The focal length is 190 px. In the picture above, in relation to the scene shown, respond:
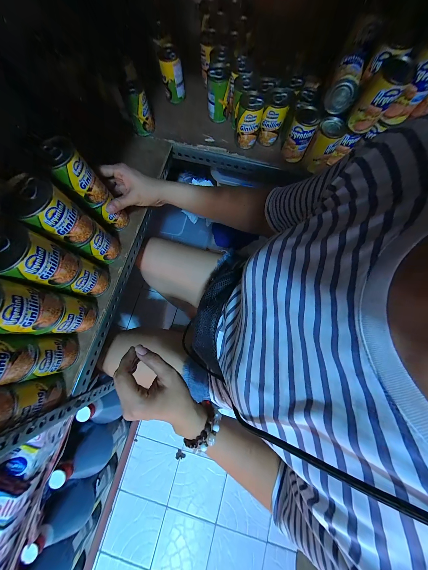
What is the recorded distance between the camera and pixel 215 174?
1.771ft

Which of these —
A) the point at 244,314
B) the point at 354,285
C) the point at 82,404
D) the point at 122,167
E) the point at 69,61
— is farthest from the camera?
the point at 69,61

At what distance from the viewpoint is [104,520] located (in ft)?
2.32

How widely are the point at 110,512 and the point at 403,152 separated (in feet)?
4.18

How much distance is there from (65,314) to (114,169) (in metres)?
0.26

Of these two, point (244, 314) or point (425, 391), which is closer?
point (425, 391)

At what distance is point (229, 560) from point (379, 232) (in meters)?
1.21

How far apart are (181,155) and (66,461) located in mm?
853

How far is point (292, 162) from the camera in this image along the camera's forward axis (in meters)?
0.45

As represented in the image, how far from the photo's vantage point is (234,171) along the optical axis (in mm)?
505

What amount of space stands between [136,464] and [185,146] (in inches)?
46.34

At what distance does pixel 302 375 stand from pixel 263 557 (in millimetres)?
1091

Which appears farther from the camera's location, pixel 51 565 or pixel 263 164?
pixel 51 565

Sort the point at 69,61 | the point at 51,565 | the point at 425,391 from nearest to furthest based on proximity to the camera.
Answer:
the point at 425,391
the point at 69,61
the point at 51,565

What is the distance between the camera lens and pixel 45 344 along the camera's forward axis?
0.30 meters

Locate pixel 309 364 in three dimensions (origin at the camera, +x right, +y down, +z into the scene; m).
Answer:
(0.082, 0.068, 0.166)

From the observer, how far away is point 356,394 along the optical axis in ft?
0.44

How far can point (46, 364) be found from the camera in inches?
11.43

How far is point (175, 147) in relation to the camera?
1.595ft

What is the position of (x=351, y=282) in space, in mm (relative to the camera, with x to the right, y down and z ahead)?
(112, -2, 157)

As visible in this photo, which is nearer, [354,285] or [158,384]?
[354,285]

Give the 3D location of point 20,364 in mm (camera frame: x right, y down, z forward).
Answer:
(-256, 105, 254)

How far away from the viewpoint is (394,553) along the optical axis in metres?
0.11
